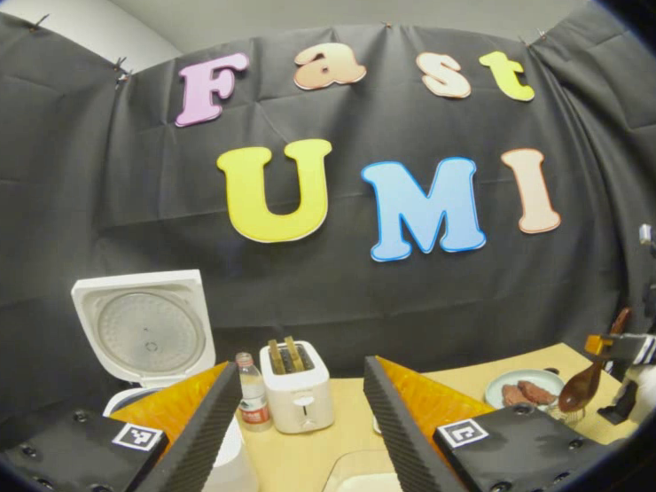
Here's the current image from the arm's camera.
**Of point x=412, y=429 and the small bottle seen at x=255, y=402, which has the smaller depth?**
Point x=412, y=429.

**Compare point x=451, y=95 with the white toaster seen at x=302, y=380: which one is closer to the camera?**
The white toaster seen at x=302, y=380.

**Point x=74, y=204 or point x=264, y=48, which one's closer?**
Point x=74, y=204.

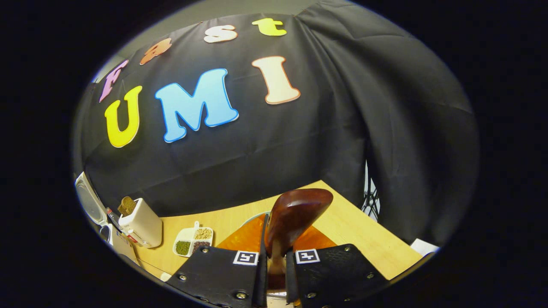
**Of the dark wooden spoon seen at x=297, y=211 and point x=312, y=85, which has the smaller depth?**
The dark wooden spoon seen at x=297, y=211.

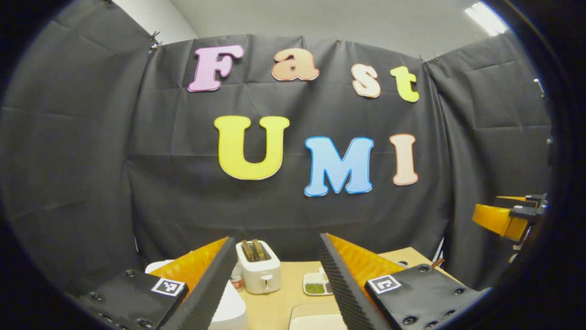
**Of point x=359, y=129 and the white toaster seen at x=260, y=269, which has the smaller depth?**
The white toaster seen at x=260, y=269.

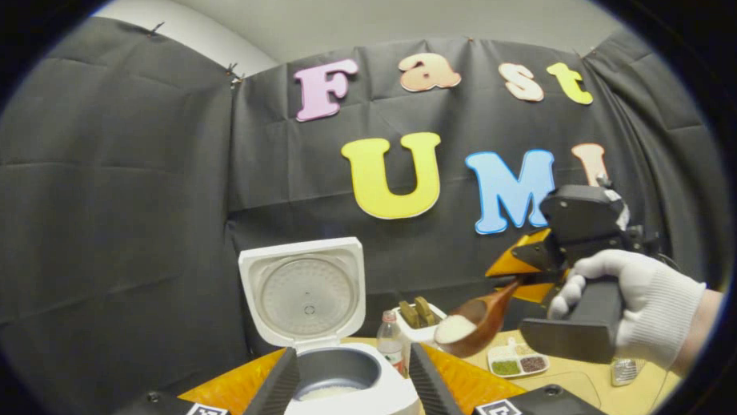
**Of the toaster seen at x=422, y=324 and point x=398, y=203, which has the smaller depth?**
The toaster seen at x=422, y=324.

